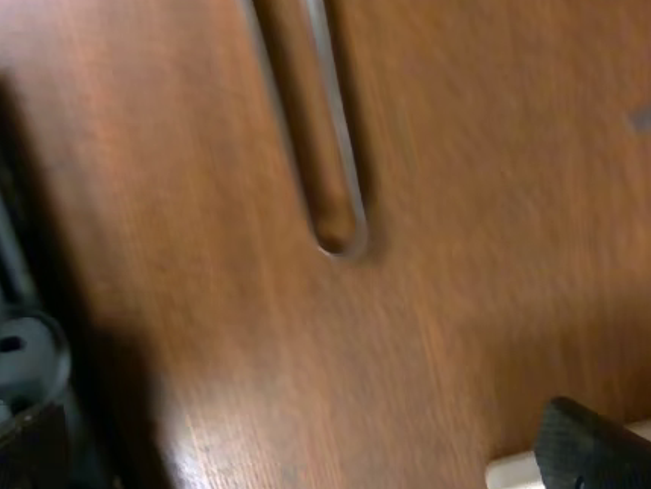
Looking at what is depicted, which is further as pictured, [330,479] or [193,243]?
[330,479]

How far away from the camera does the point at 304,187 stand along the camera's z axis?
208mm

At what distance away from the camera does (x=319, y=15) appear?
0.19 m

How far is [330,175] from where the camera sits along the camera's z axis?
20.7 cm

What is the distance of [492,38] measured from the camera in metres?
0.20

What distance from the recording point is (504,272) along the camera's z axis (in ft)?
0.72

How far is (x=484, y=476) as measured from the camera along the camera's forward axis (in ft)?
0.80

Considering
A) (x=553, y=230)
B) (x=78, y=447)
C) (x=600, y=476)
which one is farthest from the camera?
(x=553, y=230)

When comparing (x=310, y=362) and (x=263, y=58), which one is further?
(x=310, y=362)

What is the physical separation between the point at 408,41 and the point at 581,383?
0.574 feet

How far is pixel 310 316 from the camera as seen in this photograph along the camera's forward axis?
22.0 centimetres

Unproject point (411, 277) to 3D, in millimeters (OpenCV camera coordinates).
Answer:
(38, 14, 219)

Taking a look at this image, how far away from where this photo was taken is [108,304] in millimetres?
212

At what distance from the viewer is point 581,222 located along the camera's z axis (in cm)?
21.8

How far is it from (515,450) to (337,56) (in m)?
0.20

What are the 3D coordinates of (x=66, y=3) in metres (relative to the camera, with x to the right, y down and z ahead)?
(-0.100, -0.093, 0.187)

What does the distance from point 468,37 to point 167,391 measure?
0.20 meters

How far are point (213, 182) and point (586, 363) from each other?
0.19m

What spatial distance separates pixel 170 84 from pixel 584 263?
7.62 inches

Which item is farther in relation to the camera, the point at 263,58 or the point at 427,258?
the point at 427,258

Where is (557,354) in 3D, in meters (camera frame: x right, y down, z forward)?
(0.108, 0.051, 0.231)

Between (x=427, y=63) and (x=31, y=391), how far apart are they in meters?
0.20

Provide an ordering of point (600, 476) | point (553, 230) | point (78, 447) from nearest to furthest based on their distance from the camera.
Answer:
point (600, 476) < point (78, 447) < point (553, 230)
